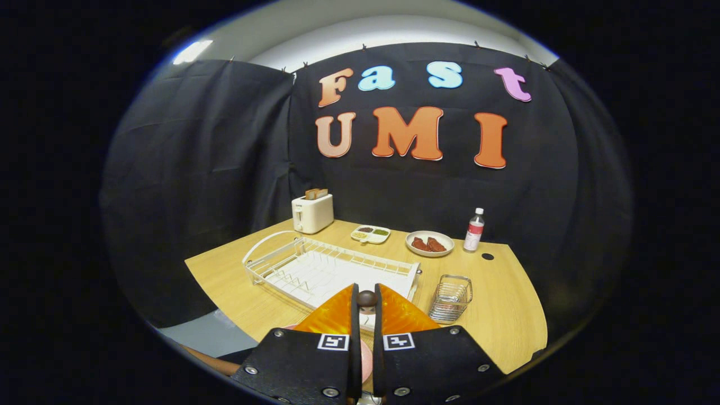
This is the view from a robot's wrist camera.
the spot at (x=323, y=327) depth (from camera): 7.3 cm
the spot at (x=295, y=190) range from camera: 113.3 cm
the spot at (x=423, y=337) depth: 5.7 cm
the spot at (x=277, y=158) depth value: 103.3 cm
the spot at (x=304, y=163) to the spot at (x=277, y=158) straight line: 18.6 cm
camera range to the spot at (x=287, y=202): 111.1 cm
